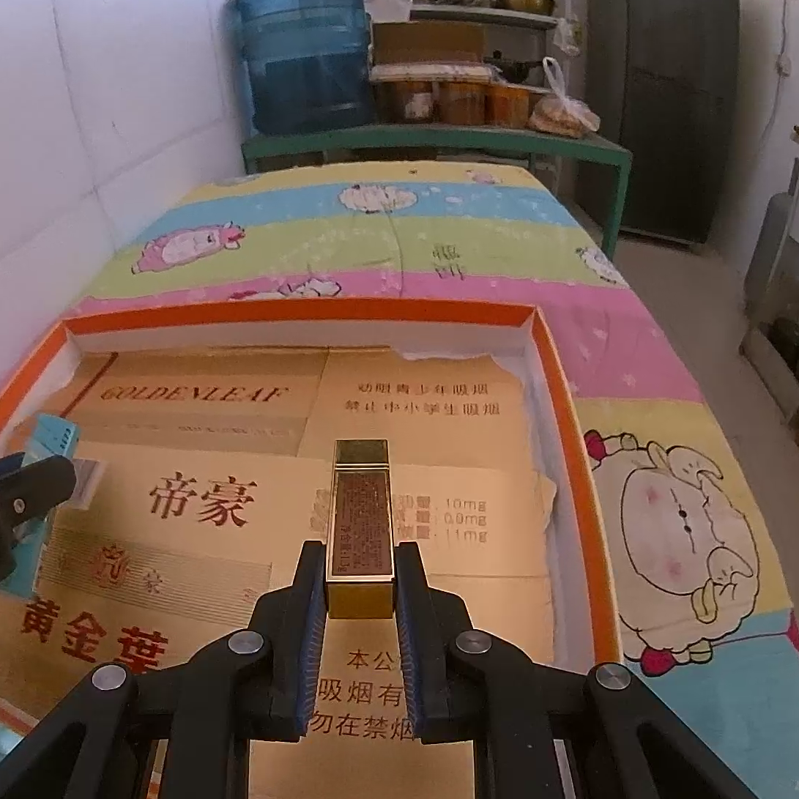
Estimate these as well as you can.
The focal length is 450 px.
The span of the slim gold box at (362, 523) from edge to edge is 17 mm.
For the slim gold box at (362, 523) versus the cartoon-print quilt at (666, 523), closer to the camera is the slim gold box.
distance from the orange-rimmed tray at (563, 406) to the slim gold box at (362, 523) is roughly 103 mm
